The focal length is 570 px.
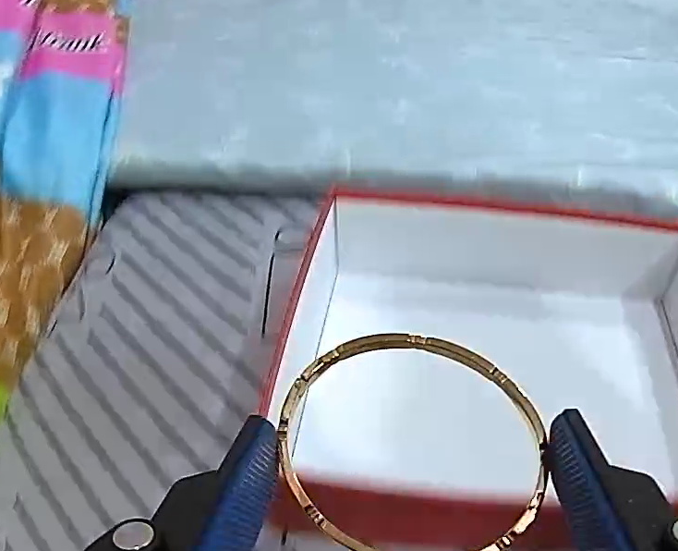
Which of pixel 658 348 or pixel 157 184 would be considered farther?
pixel 157 184

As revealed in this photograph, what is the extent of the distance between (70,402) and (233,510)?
0.829 ft

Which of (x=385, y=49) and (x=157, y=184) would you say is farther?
(x=385, y=49)

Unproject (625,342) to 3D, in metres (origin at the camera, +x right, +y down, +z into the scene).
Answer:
(0.175, 0.042, 0.317)

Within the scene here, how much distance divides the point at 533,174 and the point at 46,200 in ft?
1.205

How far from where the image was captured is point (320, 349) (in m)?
0.324

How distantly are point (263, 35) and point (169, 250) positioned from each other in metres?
0.317

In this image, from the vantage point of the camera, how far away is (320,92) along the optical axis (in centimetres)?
48.0

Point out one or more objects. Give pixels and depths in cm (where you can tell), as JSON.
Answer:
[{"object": "striped grey bedsheet", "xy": [132, 376], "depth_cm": 31.2}, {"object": "thin gold bangle", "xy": [414, 450]}]

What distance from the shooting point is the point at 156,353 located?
1.063 ft

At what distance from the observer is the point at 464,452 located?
27.2 cm

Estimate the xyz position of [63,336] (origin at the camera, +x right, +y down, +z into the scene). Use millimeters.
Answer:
(-178, 39, 334)

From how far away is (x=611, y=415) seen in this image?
0.921 ft

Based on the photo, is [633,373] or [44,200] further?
[44,200]

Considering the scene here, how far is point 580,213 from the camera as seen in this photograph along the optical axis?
1.044 ft

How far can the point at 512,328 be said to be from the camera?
33.2cm

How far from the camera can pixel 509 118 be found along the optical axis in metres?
0.452

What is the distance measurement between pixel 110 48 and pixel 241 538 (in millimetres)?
533
